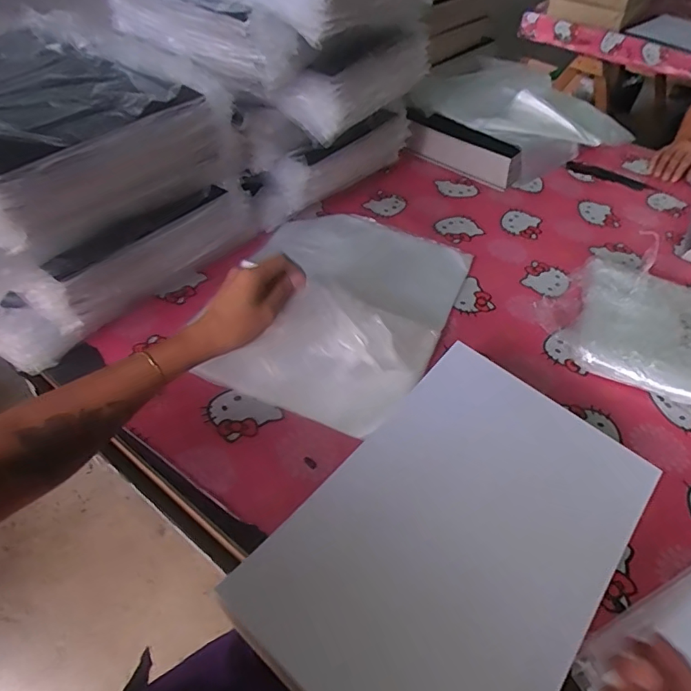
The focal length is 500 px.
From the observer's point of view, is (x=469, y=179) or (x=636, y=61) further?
(x=636, y=61)

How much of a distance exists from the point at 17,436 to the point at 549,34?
2.462 meters

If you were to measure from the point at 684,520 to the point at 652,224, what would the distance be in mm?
632

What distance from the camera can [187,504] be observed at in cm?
53.6

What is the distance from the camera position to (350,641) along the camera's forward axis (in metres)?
0.432

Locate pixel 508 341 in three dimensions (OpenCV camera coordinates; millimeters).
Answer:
(236, -5, 722)

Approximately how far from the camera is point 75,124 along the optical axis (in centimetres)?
52.1

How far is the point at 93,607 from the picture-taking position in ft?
4.173

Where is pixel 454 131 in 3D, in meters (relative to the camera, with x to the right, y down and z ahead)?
(0.233, -0.455, 1.060)

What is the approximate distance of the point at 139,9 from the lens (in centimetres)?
71.8

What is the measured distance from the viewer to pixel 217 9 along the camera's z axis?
2.134 feet

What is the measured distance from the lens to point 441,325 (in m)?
0.718

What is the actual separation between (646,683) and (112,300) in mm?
621

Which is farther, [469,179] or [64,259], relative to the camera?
[469,179]

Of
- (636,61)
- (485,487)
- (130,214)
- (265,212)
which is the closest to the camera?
(485,487)

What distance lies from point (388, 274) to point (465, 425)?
0.328 m

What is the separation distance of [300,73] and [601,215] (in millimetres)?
632

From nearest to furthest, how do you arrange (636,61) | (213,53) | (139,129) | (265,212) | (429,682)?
(429,682) → (139,129) → (213,53) → (265,212) → (636,61)

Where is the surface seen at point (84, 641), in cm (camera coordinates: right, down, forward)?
(-63.9, 72.5, 122.1)

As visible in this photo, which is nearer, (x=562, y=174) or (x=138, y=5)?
(x=138, y=5)

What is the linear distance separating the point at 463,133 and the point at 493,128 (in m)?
0.063

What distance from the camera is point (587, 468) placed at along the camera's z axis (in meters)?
0.503

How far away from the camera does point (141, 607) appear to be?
1.274m
